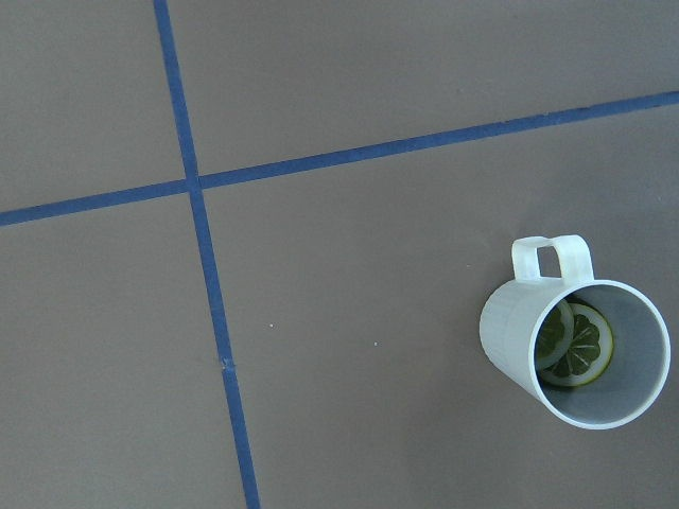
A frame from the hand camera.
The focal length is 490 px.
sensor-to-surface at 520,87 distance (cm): 37
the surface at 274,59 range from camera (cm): 37
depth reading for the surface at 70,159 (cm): 36
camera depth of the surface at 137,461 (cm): 36
